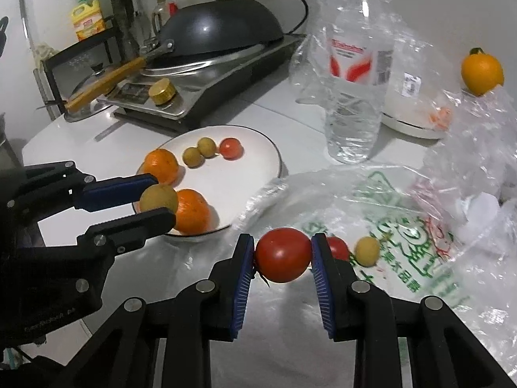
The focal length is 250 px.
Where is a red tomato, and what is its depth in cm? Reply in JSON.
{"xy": [283, 259], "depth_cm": 10.7}
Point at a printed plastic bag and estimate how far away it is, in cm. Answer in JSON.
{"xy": [399, 233], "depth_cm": 22.2}
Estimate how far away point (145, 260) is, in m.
0.211
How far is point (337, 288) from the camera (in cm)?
7.9
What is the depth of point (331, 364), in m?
0.140
